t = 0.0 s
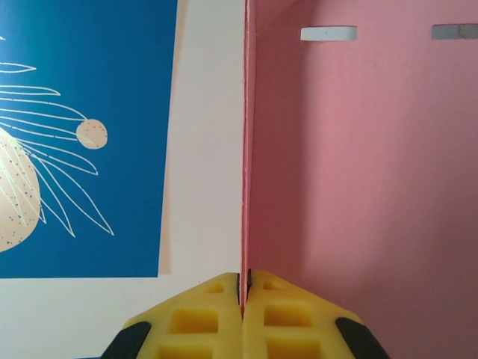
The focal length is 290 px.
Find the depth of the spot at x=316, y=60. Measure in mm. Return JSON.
{"value_mm": 122}

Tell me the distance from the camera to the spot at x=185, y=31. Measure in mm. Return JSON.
{"value_mm": 349}

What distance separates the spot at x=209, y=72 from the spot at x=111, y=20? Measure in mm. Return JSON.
{"value_mm": 123}

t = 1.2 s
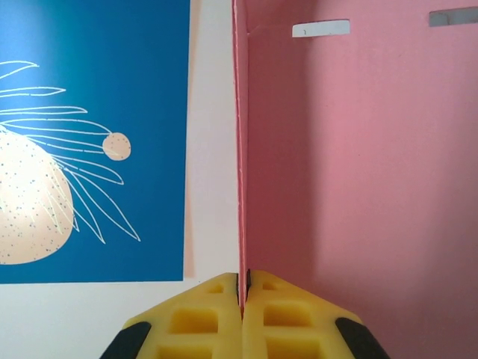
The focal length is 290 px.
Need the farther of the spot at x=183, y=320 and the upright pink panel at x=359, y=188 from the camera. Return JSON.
{"value": "upright pink panel at x=359, y=188"}

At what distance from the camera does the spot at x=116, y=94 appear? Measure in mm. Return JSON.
{"value_mm": 368}

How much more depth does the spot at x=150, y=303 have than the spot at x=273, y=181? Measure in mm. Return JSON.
{"value_mm": 307}

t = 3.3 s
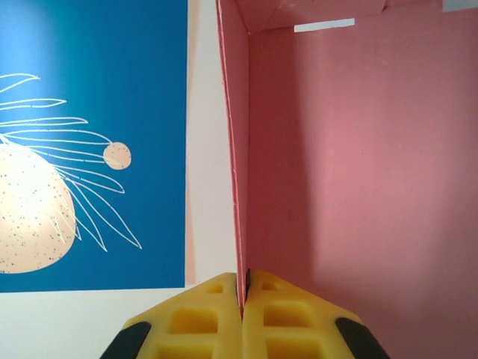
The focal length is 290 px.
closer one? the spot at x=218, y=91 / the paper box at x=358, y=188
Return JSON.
{"value": "paper box at x=358, y=188"}

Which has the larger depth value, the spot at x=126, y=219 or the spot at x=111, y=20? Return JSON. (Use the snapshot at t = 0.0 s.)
{"value": "spot at x=126, y=219"}

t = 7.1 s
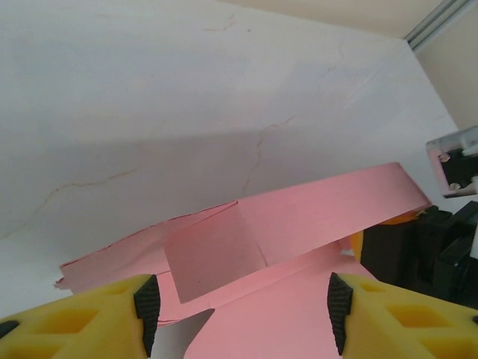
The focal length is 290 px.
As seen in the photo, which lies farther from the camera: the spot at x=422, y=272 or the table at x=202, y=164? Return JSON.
{"value": "table at x=202, y=164"}

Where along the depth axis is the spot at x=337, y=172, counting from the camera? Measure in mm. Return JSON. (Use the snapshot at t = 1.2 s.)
{"value_mm": 117}

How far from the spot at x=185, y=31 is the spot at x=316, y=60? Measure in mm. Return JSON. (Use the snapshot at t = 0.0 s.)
{"value_mm": 278}

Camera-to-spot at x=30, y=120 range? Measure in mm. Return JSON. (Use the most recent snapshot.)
{"value_mm": 269}

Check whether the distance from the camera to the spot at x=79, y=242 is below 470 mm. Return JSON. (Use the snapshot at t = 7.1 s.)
{"value": true}

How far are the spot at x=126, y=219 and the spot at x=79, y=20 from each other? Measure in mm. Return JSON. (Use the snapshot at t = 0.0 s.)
{"value_mm": 239}

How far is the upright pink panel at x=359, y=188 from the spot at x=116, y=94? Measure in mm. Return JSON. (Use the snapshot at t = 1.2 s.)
{"value_mm": 342}

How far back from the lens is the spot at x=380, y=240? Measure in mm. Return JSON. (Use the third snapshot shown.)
{"value_mm": 110}

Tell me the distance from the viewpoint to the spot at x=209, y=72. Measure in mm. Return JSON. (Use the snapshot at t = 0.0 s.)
{"value_mm": 364}

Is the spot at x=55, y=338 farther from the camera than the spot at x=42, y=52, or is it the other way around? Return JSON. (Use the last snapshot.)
{"value": "spot at x=42, y=52"}

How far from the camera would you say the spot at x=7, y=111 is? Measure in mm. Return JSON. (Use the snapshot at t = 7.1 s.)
{"value_mm": 264}

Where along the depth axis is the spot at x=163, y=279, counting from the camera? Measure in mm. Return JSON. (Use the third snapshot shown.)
{"value_mm": 423}

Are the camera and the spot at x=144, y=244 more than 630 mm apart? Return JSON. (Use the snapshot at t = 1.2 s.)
{"value": false}

